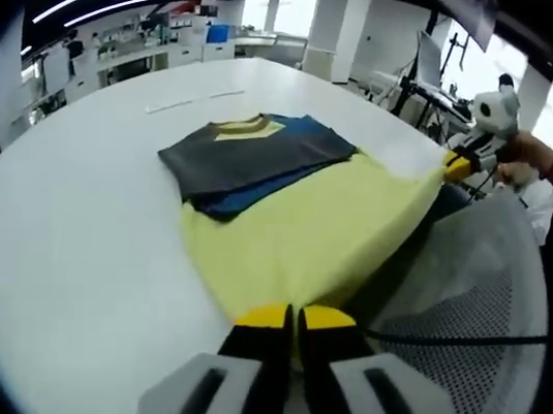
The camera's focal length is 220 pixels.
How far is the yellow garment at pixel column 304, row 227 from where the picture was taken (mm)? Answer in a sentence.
From the lens, the yellow garment at pixel column 304, row 227 is about 237 millimetres away.
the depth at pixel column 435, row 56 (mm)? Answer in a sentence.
The depth at pixel column 435, row 56 is 608 millimetres.
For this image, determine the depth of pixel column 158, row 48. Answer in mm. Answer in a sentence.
Measured from the camera, pixel column 158, row 48 is 1823 millimetres away.
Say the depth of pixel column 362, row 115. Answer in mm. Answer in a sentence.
The camera sees pixel column 362, row 115 at a depth of 588 millimetres.
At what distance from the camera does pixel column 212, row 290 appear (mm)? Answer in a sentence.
Pixel column 212, row 290 has a depth from the camera of 195 millimetres.
